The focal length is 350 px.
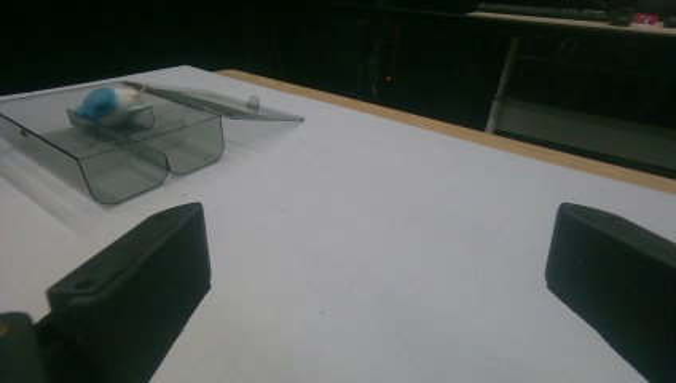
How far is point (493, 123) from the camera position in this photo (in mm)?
1695

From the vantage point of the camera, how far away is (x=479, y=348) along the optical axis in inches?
7.03

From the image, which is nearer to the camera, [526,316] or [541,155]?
[526,316]

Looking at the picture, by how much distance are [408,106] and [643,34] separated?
0.96 meters

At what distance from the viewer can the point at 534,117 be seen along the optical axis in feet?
5.52

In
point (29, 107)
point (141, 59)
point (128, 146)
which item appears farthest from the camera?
point (141, 59)

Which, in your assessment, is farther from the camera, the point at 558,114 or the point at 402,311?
the point at 558,114

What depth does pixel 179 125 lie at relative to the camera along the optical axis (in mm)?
371

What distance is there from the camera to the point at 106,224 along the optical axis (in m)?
0.25

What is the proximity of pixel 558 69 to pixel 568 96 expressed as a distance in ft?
0.46

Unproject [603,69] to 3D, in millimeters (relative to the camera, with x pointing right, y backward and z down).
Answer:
(1191, -1539, -544)

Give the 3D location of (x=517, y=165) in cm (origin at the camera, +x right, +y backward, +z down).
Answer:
(19.1, -36.7, -2.8)

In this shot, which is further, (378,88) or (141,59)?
(378,88)

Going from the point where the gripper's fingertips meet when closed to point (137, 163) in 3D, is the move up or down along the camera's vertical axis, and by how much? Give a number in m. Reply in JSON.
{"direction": "up", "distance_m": 0.028}

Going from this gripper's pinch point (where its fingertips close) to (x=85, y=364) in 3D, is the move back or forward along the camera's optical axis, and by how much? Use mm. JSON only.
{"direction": "back", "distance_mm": 62}

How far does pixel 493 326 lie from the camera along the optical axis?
191 mm

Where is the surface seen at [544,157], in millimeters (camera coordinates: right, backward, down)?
(248, -413, -41)

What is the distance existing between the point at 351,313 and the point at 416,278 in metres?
0.05

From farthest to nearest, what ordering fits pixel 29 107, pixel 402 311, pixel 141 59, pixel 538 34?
pixel 141 59 → pixel 538 34 → pixel 29 107 → pixel 402 311

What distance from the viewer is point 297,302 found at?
199 mm

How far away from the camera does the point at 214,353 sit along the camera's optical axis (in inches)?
6.64

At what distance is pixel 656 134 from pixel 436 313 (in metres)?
1.92

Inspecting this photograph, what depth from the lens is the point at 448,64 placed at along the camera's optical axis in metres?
1.64

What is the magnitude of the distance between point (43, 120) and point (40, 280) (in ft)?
0.79

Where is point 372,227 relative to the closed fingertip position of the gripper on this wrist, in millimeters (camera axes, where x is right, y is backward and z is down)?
(18, -151, 21)

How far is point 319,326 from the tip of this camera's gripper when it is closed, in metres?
0.10

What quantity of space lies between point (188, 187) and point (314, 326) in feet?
0.58
